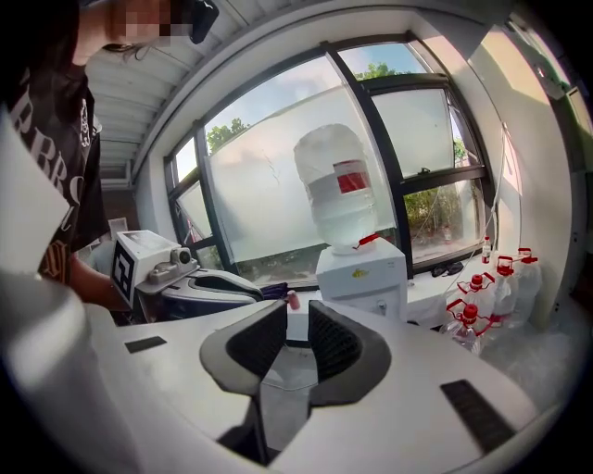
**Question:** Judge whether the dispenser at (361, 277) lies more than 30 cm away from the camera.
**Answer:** yes

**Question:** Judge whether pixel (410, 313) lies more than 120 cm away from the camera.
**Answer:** no

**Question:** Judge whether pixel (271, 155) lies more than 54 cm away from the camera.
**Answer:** yes

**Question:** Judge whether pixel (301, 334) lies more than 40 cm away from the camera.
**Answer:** yes

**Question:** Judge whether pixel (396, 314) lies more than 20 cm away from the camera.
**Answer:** yes

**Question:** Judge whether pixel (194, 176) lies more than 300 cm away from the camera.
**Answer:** no

